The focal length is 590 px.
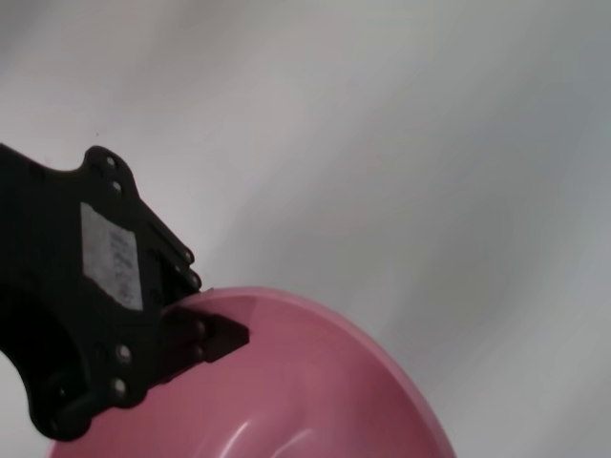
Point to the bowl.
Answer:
(315,382)

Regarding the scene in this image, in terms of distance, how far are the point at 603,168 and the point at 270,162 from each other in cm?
9.9

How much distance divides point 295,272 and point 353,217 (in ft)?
0.083

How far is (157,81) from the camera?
217 millimetres

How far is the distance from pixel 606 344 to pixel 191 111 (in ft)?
0.487

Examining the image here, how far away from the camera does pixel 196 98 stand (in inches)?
8.29

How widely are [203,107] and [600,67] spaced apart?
12.5cm

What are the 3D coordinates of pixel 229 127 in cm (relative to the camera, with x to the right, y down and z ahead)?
(-2.1, -3.3, 20.4)

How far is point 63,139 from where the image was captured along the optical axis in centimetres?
22.5

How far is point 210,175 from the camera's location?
0.666 ft

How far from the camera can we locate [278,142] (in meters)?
0.198

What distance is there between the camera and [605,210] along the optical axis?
165 millimetres

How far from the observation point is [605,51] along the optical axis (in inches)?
6.82

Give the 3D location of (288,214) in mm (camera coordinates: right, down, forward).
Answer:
(0, -3, 192)

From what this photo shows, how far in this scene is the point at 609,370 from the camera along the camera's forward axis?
0.524 ft
